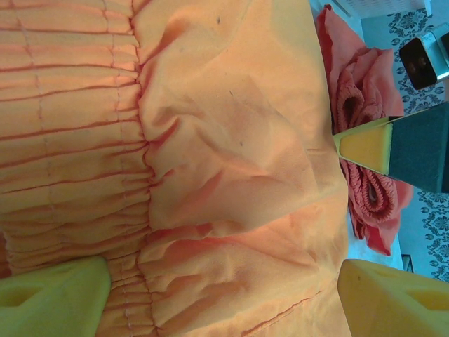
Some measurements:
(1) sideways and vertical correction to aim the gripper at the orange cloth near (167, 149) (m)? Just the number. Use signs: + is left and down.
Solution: [+0.02, -0.03]
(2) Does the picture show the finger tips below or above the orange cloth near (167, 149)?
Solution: below
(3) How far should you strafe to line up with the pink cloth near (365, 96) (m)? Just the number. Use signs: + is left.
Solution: -0.18
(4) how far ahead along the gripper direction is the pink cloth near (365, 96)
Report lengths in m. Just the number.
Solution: 0.28
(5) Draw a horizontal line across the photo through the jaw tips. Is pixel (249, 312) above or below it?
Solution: below
